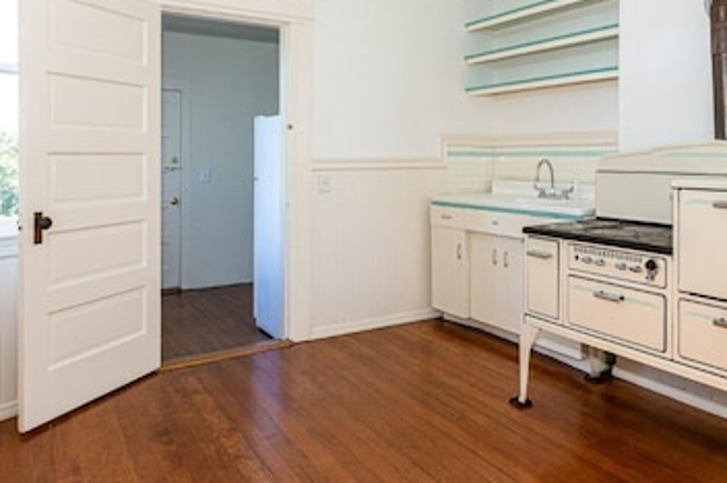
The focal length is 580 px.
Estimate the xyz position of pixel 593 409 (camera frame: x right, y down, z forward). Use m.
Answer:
(1.14, 0.81, 2.89)

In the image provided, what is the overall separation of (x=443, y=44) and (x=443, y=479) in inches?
124

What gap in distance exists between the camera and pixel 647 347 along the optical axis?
230cm

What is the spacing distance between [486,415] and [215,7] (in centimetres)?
274

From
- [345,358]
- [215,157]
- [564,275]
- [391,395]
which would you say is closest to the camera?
[564,275]

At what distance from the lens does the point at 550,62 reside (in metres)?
4.06

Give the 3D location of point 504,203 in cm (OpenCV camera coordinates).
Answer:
(95, -26, 381)

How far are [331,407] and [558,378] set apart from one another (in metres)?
1.26

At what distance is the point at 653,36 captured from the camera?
283 centimetres

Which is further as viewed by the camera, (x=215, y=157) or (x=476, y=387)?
(x=215, y=157)

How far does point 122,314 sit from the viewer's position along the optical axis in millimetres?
3335

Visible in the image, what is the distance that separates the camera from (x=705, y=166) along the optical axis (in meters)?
2.46

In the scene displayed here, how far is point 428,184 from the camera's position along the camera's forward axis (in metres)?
4.40

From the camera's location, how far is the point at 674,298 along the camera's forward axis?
2.16 m

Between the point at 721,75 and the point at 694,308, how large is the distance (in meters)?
1.09

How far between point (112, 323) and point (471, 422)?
6.27 feet

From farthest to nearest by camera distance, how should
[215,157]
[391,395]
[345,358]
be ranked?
[215,157] > [345,358] > [391,395]

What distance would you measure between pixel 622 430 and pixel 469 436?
0.70 metres

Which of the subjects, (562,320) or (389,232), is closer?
(562,320)

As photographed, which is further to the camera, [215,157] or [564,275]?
[215,157]

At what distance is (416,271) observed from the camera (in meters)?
4.43

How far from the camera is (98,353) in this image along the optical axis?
3203 mm

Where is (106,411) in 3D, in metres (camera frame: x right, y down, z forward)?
(-1.22, 0.80, 3.11)
